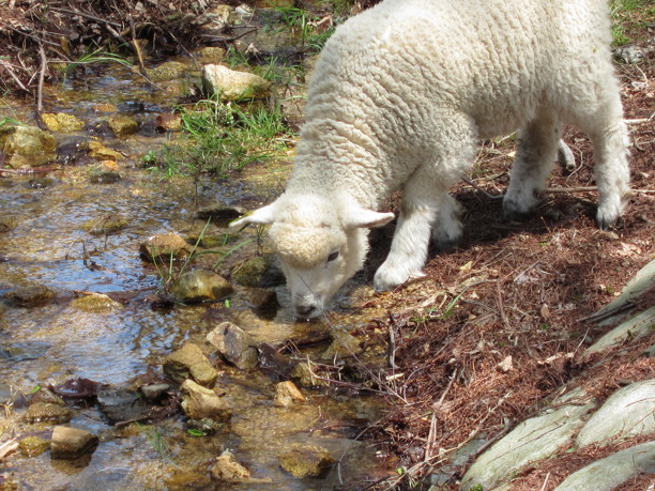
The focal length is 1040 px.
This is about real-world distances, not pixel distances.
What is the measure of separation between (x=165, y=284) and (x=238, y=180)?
59.7 inches

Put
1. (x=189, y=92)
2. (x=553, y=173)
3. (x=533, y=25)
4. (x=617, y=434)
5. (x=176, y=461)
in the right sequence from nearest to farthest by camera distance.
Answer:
(x=617, y=434) → (x=176, y=461) → (x=533, y=25) → (x=553, y=173) → (x=189, y=92)

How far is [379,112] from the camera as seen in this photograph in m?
5.47

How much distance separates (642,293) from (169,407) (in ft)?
6.90

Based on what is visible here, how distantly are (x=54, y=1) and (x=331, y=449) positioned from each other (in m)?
5.67

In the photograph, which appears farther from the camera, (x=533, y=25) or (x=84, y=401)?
(x=533, y=25)

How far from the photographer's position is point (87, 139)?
23.9 ft

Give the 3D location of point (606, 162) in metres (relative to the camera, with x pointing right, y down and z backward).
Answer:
(1.55, -0.47, -5.92)

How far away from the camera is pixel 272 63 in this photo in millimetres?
8407

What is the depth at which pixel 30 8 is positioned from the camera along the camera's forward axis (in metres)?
8.41

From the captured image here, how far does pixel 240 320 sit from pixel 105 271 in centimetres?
86

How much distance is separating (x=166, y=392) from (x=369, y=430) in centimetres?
92

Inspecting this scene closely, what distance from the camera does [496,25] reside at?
18.2ft

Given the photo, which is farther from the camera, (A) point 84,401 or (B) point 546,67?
(B) point 546,67

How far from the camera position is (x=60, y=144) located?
7179mm

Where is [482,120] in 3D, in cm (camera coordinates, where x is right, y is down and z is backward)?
(84, -68, -575)

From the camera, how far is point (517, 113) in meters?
5.78

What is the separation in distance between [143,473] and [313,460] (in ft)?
2.31

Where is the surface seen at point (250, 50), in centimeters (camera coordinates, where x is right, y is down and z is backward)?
(-65, -166, -882)

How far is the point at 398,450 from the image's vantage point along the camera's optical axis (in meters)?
4.42

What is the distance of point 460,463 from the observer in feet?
13.1

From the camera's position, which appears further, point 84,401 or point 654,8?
point 654,8

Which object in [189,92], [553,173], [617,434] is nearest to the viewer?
[617,434]
